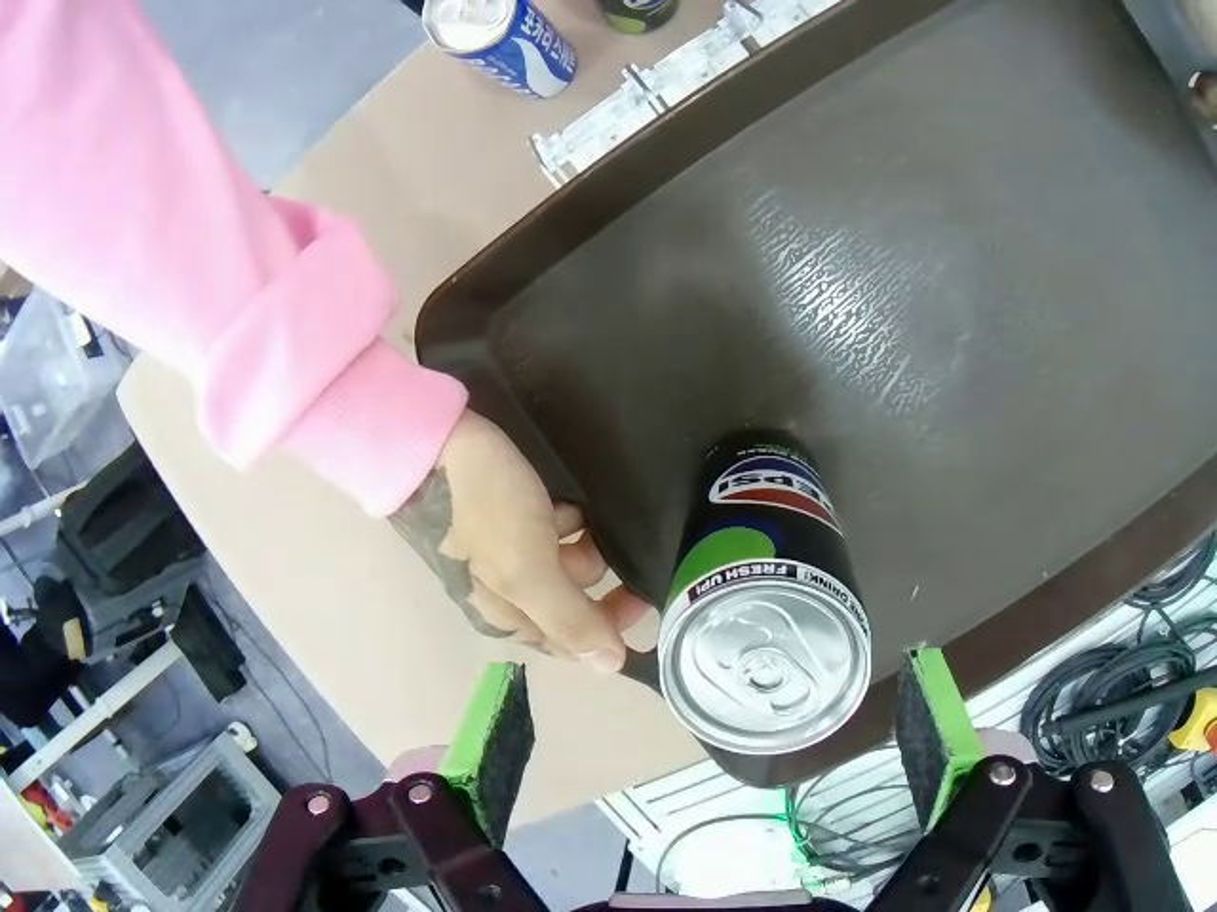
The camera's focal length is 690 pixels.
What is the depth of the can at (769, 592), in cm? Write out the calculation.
Actual size ~ 5.0 cm
Edges: (672, 592), (856, 592)
Size in pixels = 856 - 672 = 184 px
Distance = focal length * actual size / size in pixels = 690 * 5.0 / 184 = 18.8 cm
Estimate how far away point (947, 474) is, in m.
0.29
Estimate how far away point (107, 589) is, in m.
1.37
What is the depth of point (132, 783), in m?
2.05
